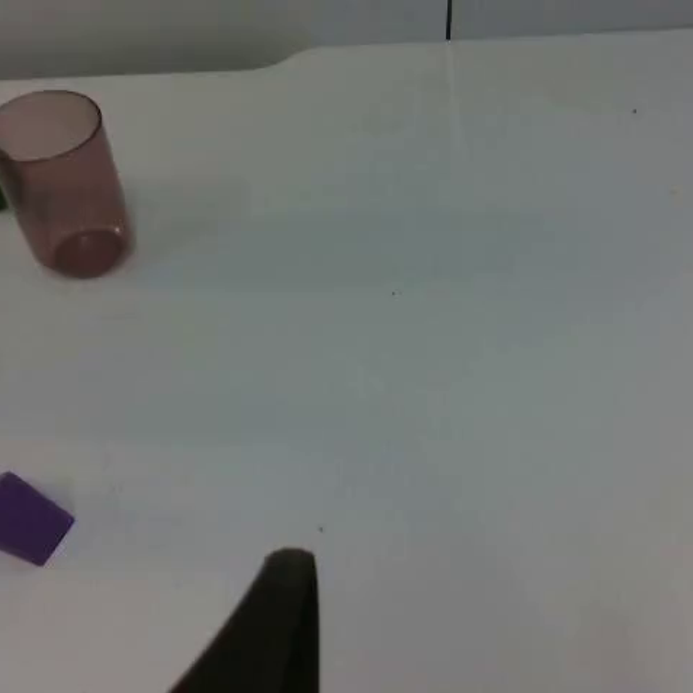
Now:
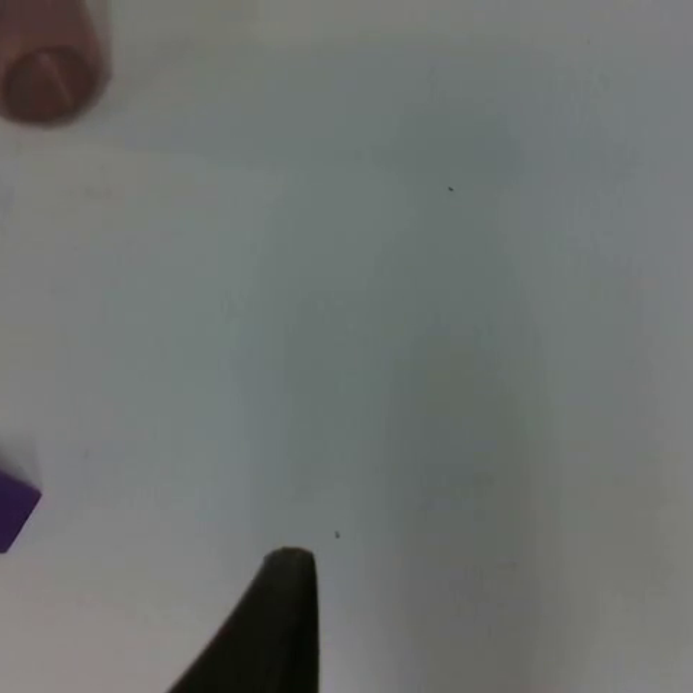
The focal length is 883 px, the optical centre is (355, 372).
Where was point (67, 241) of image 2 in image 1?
[101, 349]
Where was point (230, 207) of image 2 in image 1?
[227, 319]
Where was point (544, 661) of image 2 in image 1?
[504, 612]
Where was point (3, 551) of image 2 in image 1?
[41, 564]
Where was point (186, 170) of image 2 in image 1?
[194, 299]
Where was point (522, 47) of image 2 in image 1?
[440, 211]
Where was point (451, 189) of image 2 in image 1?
[396, 297]
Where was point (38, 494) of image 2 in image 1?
[72, 520]
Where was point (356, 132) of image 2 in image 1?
[322, 268]
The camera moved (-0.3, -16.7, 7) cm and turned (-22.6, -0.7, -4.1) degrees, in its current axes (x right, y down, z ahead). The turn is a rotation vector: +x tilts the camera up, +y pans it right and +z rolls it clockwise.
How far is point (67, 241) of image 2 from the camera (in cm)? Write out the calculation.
Same point in image 1: (101, 349)
Lens distortion: small
Without the rotation = (101, 349) rotated by (22.6, 0.7, 4.1) degrees = (104, -42)
Parallax in y = -42 − 241 = -283 px
Pixels from centre = -42 − 372 = -414 px
Depth = (focal length × move down − pixels from centre × move ahead) ÷ parallax = (883 × (-16.7) − (-414) × 7) ÷ (-283) = (-14746.1 − (-2898)) ÷ (-283) = -11848.1 ÷ (-283) = 41.9 cm
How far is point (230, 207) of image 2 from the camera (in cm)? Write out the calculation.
Same point in image 1: (227, 319)
Lens distortion: small
Without the rotation = (227, 319) rotated by (22.6, 0.7, 4.1) degrees = (242, -69)
Parallax in y = -69 − 207 = -276 px
Pixels from centre = -69 − 372 = -441 px
Depth = (focal length × move down − pixels from centre × move ahead) ÷ parallax = (883 × (-16.7) − (-441) × 7) ÷ (-276) = (-14746.1 − (-3087)) ÷ (-276) = -11659.1 ÷ (-276) = 42.2 cm
